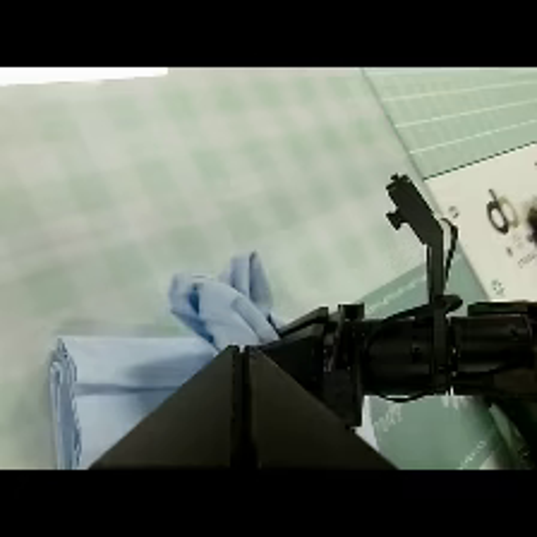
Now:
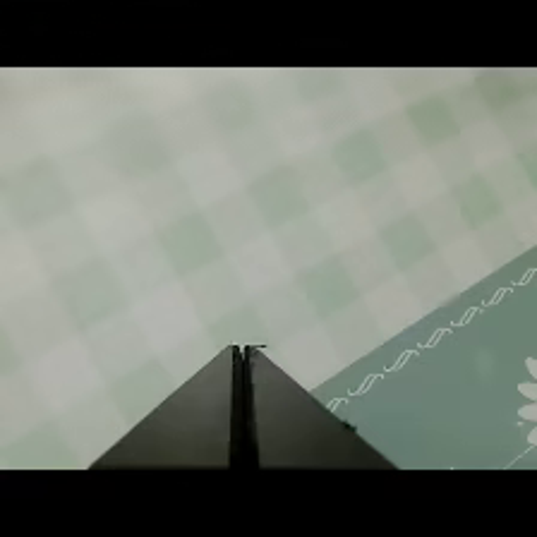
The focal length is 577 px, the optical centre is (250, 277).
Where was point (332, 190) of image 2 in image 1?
[96, 294]
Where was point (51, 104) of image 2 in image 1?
out of view
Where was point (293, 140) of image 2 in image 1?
[66, 247]
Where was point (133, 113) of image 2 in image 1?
out of view
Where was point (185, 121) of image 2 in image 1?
out of view
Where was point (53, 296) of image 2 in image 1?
out of view
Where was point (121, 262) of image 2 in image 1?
out of view
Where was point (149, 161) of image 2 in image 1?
out of view
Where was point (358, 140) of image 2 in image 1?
[125, 254]
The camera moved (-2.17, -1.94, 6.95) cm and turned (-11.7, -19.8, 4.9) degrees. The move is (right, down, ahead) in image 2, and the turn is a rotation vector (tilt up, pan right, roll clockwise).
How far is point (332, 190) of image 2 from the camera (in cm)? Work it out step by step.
Match in image 1: (96, 294)
Lens distortion: small
Without the rotation = (96, 294) rotated by (11.7, 19.8, -4.9) degrees = (296, 180)
Disparity in x = 296 - 332 = -36 px
Pixels from centre = 296 - 250 = 46 px
Depth = (focal length · move right - pixels from centre · move ahead) / disparity = (577 · (-2.17) - 46 · 6.95) / (-36) = (-1252.09 - 319.7) / (-36) = -1571.79 / (-36) = 43.7 cm
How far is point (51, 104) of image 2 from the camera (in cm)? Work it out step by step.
Match in image 1: out of view, so can't triangulate
Depth ≈ 38.8 cm
